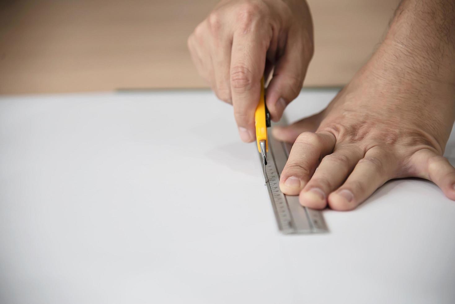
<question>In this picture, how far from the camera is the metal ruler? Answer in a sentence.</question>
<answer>The range from the camera to the metal ruler is 16.1 inches.</answer>
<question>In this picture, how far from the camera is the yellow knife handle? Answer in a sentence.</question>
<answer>The range from the camera to the yellow knife handle is 18.4 inches.</answer>
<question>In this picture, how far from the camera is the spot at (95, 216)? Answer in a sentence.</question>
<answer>The range from the camera to the spot at (95, 216) is 16.4 inches.</answer>
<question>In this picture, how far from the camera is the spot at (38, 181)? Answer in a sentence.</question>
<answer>The range from the camera to the spot at (38, 181) is 18.1 inches.</answer>
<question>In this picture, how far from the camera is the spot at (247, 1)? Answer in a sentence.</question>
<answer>The range from the camera to the spot at (247, 1) is 18.9 inches.</answer>
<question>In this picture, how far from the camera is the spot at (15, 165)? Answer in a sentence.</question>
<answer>The range from the camera to the spot at (15, 165) is 19.0 inches.</answer>
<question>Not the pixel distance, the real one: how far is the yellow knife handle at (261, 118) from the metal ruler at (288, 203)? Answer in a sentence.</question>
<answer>A string stretched from the yellow knife handle at (261, 118) to the metal ruler at (288, 203) would measure 3.3 inches.</answer>
